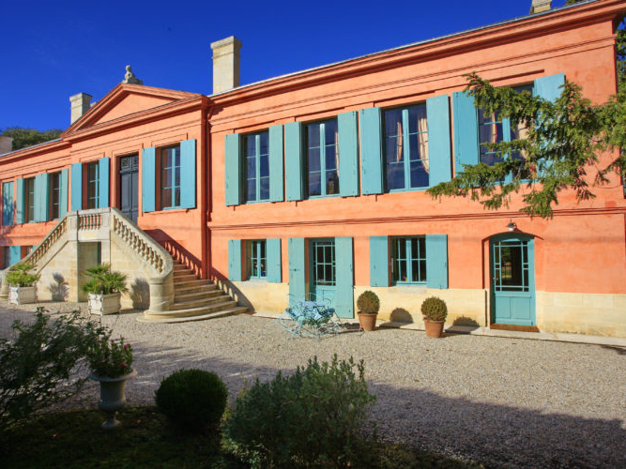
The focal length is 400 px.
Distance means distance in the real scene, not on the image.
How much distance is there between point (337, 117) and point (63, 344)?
943 centimetres

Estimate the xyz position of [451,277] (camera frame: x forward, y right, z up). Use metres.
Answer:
(10.01, 3.35, -1.03)

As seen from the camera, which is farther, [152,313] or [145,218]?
[145,218]

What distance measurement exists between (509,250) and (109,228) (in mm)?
11492

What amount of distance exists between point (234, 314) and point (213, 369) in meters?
5.17

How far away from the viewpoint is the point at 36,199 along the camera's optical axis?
702 inches

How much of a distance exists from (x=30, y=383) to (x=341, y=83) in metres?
10.2

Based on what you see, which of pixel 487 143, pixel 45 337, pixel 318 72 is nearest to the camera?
pixel 45 337

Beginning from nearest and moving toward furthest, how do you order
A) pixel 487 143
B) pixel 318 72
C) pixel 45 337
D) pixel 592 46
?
pixel 45 337 → pixel 487 143 → pixel 592 46 → pixel 318 72

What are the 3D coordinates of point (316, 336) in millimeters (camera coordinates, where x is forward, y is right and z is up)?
(9147, 73, -2299)

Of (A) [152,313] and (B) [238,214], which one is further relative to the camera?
(B) [238,214]

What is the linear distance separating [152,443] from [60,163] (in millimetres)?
17318

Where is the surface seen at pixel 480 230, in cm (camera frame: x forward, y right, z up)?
(983, 394, 10)

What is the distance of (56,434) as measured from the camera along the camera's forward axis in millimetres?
3976

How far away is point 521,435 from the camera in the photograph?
14.5ft

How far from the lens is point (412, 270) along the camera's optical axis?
34.7 ft

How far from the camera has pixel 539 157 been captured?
642cm

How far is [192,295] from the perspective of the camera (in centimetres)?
1165

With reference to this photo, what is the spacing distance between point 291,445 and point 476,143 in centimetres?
883

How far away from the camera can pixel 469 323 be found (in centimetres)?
983

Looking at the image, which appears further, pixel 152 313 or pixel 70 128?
pixel 70 128

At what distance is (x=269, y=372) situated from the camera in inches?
256

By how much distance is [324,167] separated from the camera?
38.5 feet
